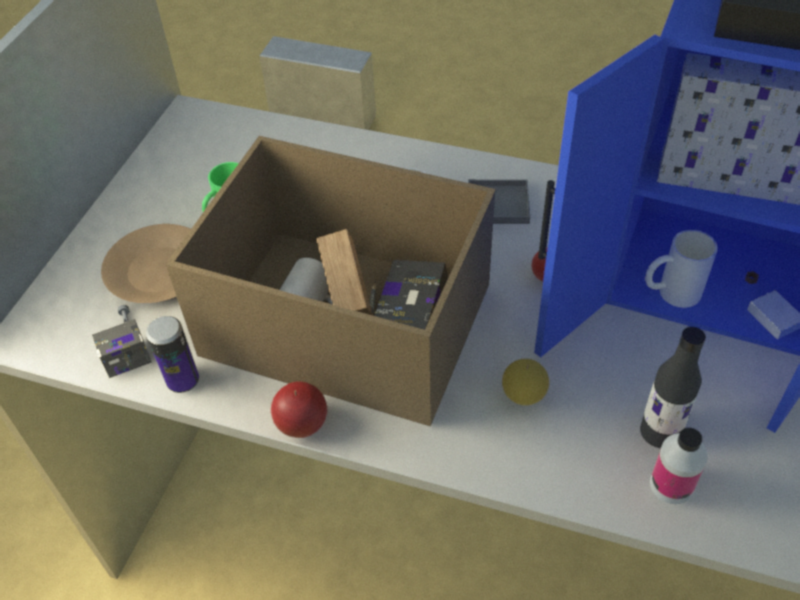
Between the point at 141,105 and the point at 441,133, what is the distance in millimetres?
1517

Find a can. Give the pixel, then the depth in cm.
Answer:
(172, 354), 133.5 cm

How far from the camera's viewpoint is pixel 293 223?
1.591 meters

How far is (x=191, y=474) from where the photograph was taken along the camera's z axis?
7.562 feet

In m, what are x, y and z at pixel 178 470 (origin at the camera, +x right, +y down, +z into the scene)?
(-0.567, 0.437, 2.314)

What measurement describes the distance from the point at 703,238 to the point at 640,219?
188mm

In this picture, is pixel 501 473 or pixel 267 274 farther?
pixel 267 274

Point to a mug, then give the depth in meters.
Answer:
(684, 271), 1.415 meters

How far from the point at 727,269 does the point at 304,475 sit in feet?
3.973

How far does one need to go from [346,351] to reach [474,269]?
0.239 metres

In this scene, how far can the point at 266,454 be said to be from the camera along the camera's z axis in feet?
7.661

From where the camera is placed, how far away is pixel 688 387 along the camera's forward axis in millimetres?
1209

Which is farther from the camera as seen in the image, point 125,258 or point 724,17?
point 125,258

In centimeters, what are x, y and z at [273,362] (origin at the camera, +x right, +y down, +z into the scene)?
(-19.4, 9.6, 138.6)

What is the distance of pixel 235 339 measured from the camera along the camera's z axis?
1376 millimetres

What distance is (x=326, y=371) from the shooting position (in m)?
1.349

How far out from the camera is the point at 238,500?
2.253m

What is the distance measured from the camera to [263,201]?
5.011 ft

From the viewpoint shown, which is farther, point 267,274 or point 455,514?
point 455,514
